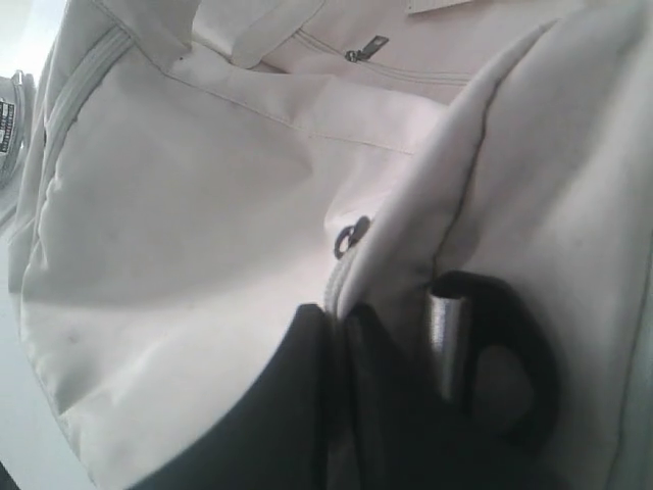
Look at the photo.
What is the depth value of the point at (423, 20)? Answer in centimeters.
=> That's 36.1 cm.
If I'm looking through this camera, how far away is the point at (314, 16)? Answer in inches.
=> Somewhere near 15.4 in.
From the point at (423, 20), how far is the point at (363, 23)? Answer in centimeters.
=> Somewhere around 4.7 cm.
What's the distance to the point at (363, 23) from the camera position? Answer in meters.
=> 0.383 m.
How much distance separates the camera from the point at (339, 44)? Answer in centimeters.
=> Looks like 37.7 cm.
